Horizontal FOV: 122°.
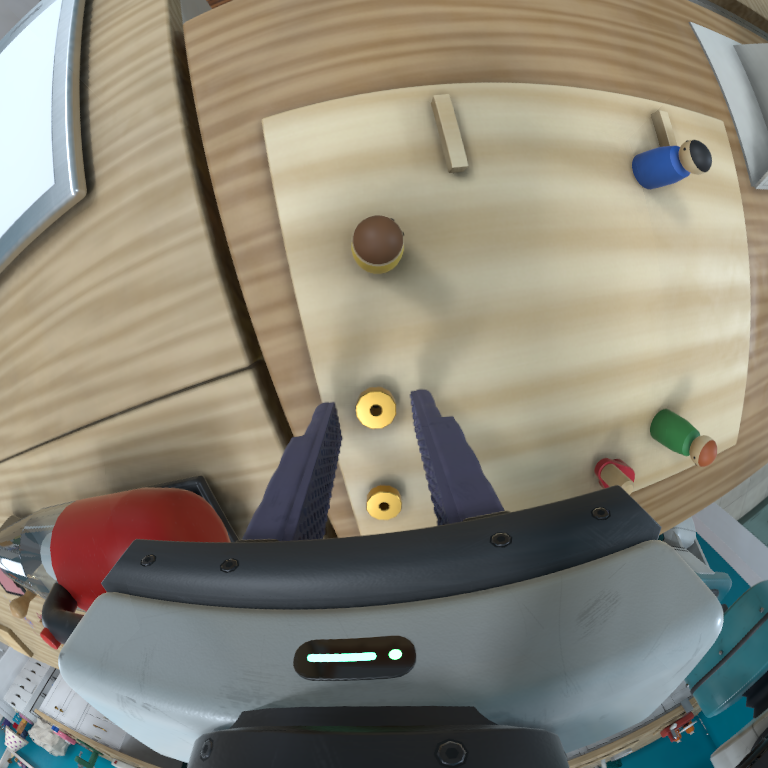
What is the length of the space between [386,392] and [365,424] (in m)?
0.023

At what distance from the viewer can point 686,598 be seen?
0.123 ft

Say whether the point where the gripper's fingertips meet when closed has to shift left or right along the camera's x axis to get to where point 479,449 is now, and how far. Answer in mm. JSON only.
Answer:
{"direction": "right", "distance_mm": 70}

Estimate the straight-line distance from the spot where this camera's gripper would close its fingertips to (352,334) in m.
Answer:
0.051

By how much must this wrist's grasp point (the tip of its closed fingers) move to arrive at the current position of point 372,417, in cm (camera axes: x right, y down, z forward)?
(-0.2, 0.2, 1.0)

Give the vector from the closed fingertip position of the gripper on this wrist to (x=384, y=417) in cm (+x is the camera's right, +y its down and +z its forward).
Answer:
(0.5, 0.2, 1.0)

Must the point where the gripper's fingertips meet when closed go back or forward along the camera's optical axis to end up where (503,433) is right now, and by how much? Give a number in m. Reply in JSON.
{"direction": "forward", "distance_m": 0.029}

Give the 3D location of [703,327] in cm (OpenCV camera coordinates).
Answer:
(26.8, -4.7, 21.7)

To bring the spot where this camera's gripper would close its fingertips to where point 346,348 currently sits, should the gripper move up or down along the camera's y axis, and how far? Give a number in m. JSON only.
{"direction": "up", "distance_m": 0.040}

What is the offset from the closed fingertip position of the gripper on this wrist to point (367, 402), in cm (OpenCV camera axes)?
(-0.5, -0.7, 0.7)

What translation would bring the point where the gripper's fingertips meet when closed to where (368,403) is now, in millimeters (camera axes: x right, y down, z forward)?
(-4, -7, 7)

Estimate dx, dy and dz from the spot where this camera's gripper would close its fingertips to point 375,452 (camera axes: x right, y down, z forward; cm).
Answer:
(-0.1, 2.8, 3.1)

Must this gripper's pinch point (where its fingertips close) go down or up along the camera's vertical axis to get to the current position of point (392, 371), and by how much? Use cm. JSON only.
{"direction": "up", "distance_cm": 2.6}

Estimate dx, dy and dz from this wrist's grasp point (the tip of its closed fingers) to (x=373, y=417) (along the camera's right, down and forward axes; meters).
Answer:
(-0.001, 0.002, 0.010)

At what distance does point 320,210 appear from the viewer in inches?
7.63

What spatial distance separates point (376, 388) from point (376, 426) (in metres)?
0.023

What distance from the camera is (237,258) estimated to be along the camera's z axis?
20.7 cm

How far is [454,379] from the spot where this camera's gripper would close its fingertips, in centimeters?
5.6

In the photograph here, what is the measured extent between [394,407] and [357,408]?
0.073ft

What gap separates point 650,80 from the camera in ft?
0.537
